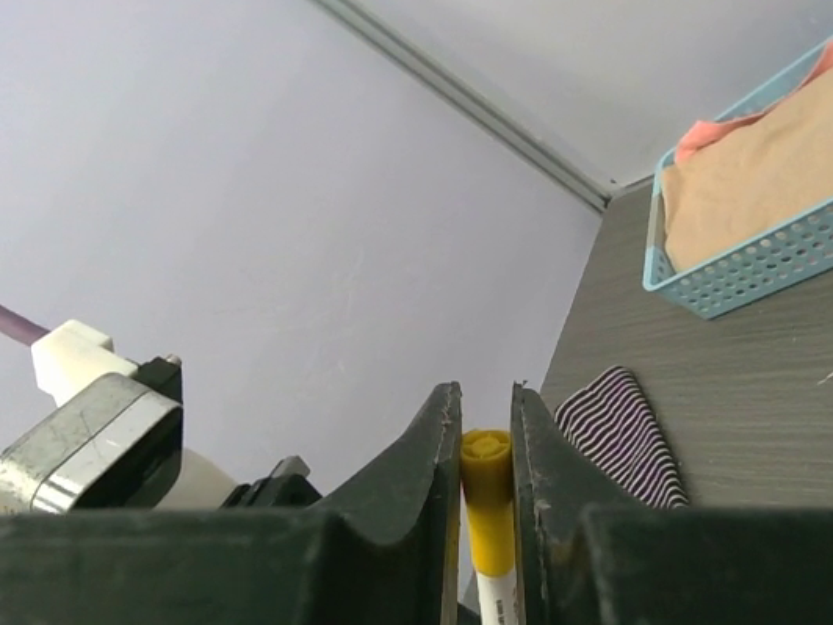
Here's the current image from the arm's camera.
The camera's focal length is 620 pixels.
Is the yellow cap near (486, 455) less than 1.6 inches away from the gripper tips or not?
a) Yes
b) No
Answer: a) Yes
